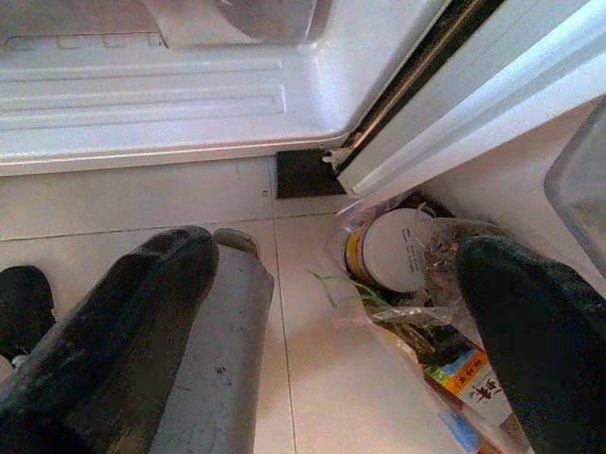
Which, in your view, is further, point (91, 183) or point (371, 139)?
point (91, 183)

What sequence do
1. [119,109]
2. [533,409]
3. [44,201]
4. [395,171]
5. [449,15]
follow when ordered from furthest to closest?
[44,201] → [119,109] → [395,171] → [449,15] → [533,409]

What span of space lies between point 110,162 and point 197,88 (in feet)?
0.48

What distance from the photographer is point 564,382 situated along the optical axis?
6.7 cm

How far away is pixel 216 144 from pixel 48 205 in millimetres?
281

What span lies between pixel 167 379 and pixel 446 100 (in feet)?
0.56

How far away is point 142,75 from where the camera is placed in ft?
1.52

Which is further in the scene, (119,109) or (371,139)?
(119,109)

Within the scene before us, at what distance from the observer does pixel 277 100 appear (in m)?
0.48

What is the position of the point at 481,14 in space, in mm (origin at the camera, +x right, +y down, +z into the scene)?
(89, -103, 189)

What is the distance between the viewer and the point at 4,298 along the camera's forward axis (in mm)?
502

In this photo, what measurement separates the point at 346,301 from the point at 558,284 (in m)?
0.52

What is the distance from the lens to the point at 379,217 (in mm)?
477

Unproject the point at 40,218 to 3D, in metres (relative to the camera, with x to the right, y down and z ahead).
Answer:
(-0.378, -0.005, 0.549)

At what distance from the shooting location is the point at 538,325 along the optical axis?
73mm

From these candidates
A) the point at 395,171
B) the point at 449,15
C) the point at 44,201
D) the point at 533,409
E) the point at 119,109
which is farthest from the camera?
the point at 44,201

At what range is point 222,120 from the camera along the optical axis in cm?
47.1

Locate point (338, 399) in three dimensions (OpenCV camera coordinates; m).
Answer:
(0.054, 0.267, 0.571)

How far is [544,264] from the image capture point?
76 mm

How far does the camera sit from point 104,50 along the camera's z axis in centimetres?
46.2

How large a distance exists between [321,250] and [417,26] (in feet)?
1.25

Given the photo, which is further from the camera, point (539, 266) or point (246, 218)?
point (246, 218)
